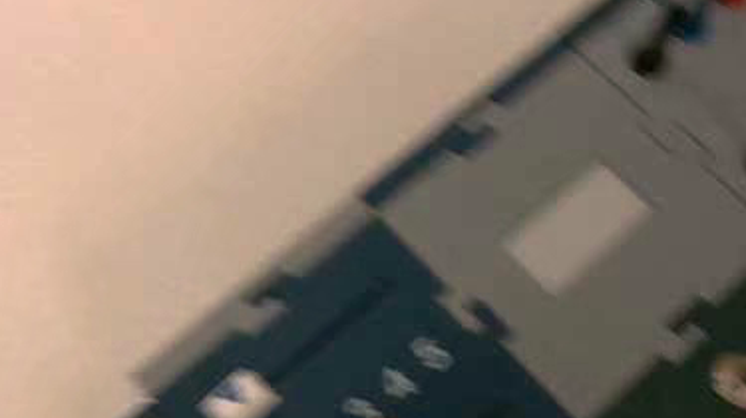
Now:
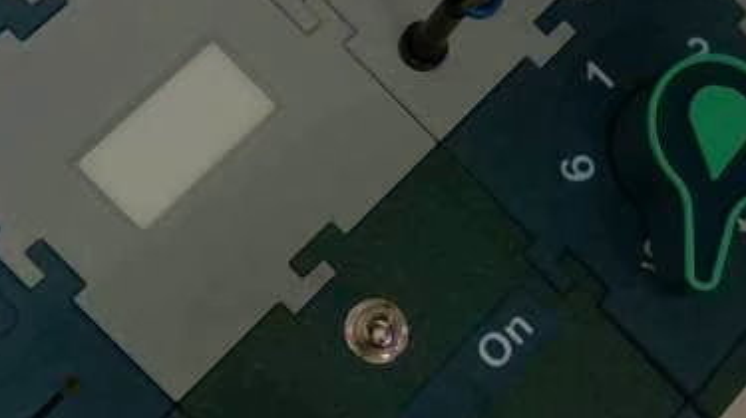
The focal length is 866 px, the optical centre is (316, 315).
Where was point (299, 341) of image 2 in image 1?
[678, 387]
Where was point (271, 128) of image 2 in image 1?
[646, 223]
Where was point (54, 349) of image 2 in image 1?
[489, 380]
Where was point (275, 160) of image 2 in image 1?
[652, 247]
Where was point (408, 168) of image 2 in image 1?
out of view
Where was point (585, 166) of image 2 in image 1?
out of view
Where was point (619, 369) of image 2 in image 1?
out of view
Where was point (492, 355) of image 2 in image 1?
out of view
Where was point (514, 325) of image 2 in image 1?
out of view
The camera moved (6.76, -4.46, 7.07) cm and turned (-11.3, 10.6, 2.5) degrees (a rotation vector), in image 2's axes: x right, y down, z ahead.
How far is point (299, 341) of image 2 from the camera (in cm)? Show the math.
Same point in image 1: (678, 387)
Lens distortion: small
Without the rotation = (678, 387) rotated by (11.3, -10.6, -2.5) degrees = (501, 204)
Shift in x = 501 - 299 = 202 px
Pixels from centre = 501 - 316 = 185 px
Depth = (focal length × move right - pixels from centre × move ahead) / shift = (866 × 6.76 - 185 × 7.07) / 202 = (5854.16 - 1307.95) / 202 = 4546.21 / 202 = 22.5 cm
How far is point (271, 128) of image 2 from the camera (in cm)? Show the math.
Same point in image 1: (646, 223)
Lens distortion: small
Without the rotation = (646, 223) rotated by (11.3, -10.6, -2.5) degrees = (474, 42)
Shift in x = 474 - 271 = 203 px
Pixels from centre = 474 - 316 = 158 px
Depth = (focal length × move right - pixels from centre × move ahead) / shift = (866 × 6.76 - 158 × 7.07) / 203 = (5854.16 - 1117.06) / 203 = 4737.1 / 203 = 23.3 cm
